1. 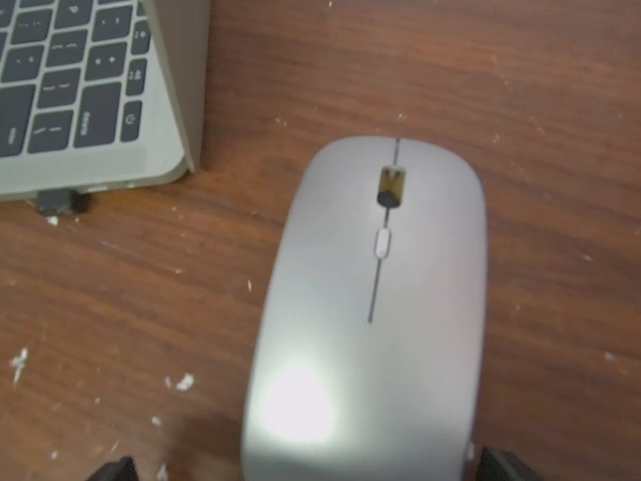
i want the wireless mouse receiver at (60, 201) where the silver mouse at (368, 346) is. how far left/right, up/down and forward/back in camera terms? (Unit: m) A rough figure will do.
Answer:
right: 0.10; down: 0.04; back: 0.04
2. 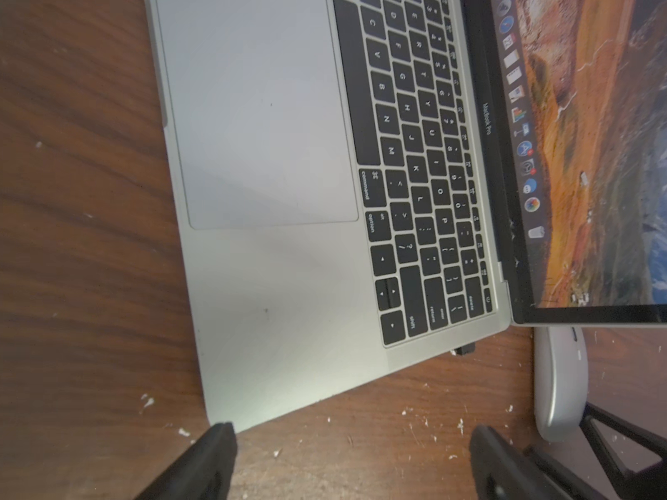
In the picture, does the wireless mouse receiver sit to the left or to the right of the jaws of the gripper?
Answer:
right
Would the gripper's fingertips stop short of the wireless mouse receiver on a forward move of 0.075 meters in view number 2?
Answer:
Yes
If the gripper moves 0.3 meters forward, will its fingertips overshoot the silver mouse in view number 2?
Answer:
Yes
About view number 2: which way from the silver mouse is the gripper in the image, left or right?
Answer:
left
